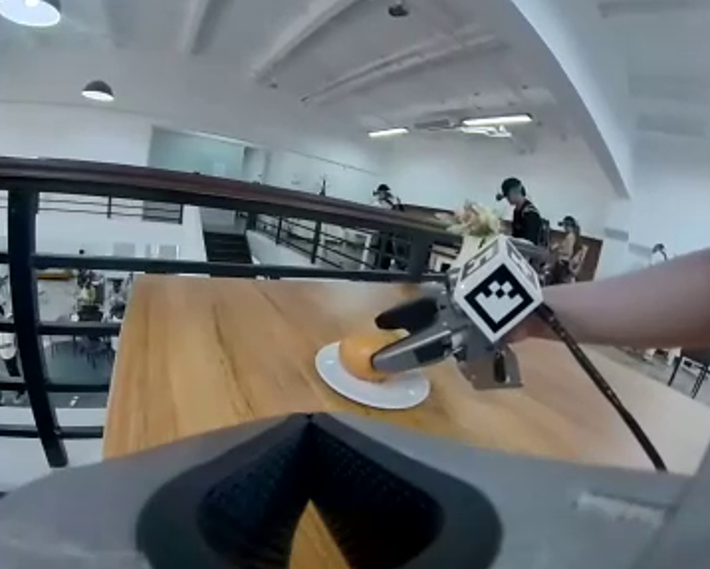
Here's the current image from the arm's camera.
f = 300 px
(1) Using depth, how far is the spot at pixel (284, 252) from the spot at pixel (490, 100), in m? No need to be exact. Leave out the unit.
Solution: 4.22
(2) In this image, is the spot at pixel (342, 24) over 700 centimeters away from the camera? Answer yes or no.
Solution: no
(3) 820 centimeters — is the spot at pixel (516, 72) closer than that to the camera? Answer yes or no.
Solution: yes
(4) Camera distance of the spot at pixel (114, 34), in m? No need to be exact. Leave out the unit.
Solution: 3.07
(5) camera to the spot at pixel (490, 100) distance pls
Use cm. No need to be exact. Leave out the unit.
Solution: 424
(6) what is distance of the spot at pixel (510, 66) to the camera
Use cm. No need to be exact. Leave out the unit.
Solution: 328
